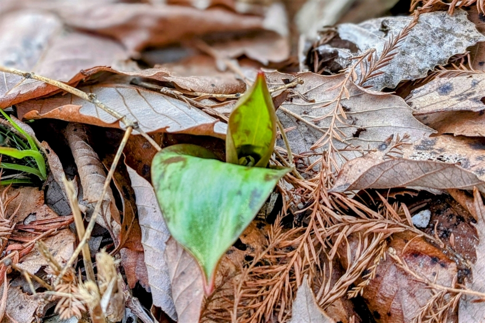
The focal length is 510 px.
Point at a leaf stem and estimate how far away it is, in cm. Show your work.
Location: (97, 207)
Opposite edges: (56, 284), (132, 127)
Size in pixels = √((132 − 56)² + (284 − 127)²) = 174 px
Real size ≈ 7.5 cm
Distance from the camera = focal length × real size ÷ size in pixels = 510 × 7.5 ÷ 174 = 22.0 cm
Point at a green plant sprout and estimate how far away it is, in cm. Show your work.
Location: (217, 183)
Opposite edges: (184, 247), (264, 75)
Size in pixels = √((264 − 184)² + (247 − 75)²) = 190 px
Real size ≈ 8.1 cm
Distance from the camera = focal length × real size ÷ size in pixels = 510 × 8.1 ÷ 190 = 21.7 cm
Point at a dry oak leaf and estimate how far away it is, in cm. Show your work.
Location: (129, 106)
Opposite edges: (17, 105), (225, 124)
Size in pixels = √((225 − 17)² + (124 − 105)²) = 209 px
Real size ≈ 11.5 cm
Distance from the camera = focal length × real size ÷ size in pixels = 510 × 11.5 ÷ 209 = 28.1 cm
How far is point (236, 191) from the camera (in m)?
0.21
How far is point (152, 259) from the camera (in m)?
0.25
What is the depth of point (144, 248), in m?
0.25
